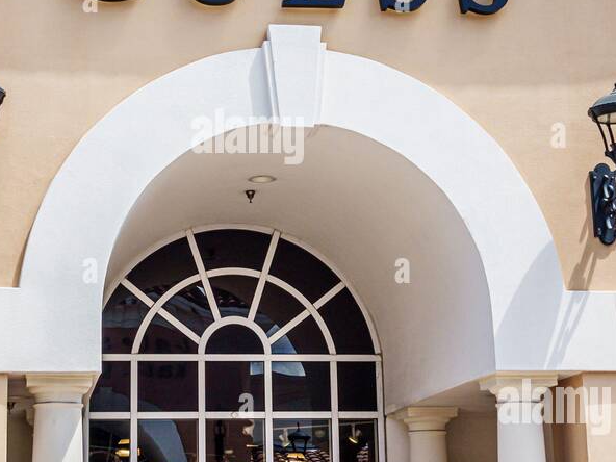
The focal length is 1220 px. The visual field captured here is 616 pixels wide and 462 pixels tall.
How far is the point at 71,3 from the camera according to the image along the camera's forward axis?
30.4 ft

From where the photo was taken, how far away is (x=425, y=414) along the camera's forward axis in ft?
37.6

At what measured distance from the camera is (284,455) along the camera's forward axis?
11.8 meters

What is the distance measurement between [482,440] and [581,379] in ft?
9.27

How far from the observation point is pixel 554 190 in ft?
31.7

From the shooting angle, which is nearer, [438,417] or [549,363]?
[549,363]

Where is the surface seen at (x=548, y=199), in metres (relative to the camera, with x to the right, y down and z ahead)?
(1.88, -0.25, 9.63)

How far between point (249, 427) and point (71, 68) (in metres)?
4.25

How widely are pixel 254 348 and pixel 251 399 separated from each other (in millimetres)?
496

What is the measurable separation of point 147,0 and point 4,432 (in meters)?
3.43

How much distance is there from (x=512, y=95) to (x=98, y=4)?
3333 millimetres

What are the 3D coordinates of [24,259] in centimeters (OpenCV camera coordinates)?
(-205, 21, 877)

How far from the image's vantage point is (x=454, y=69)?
9731 millimetres

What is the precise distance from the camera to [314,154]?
10.1 meters

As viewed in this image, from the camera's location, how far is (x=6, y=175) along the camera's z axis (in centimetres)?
890

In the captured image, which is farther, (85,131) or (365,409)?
(365,409)

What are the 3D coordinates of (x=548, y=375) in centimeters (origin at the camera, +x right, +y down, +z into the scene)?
(180, 108, 931)

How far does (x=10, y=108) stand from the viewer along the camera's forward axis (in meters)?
9.00

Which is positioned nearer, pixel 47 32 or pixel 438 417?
pixel 47 32

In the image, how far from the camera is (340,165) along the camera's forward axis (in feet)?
33.6

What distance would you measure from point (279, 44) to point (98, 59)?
1398 mm
